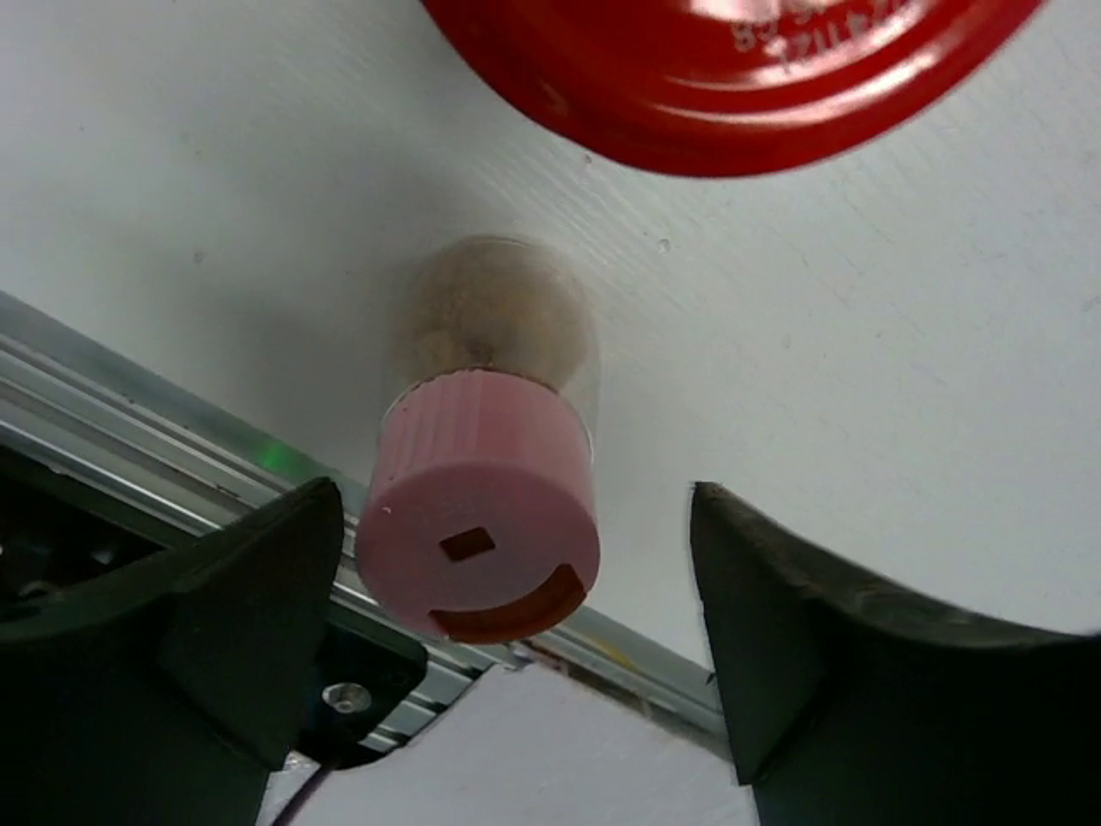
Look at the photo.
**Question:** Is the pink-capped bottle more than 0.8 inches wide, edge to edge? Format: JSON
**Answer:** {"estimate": true}

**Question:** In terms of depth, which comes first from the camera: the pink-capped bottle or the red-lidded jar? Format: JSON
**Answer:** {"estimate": "red-lidded jar"}

